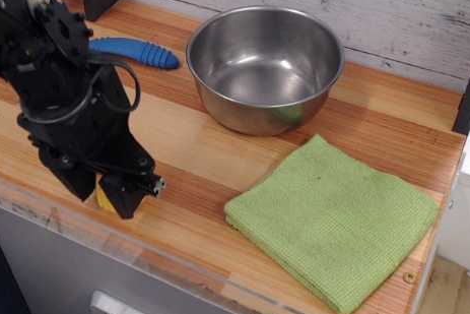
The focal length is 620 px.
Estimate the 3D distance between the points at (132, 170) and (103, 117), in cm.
3.6
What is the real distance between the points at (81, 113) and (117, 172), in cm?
4.6
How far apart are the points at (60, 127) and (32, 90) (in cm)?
3.0
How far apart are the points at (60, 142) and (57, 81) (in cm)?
5.8
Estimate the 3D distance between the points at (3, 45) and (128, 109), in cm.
9.0
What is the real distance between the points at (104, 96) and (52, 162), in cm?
6.5
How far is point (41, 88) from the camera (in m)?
0.313
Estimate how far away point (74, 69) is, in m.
0.319
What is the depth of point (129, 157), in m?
0.354
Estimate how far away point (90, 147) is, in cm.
35.4
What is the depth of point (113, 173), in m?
0.366
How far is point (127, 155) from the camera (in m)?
0.354
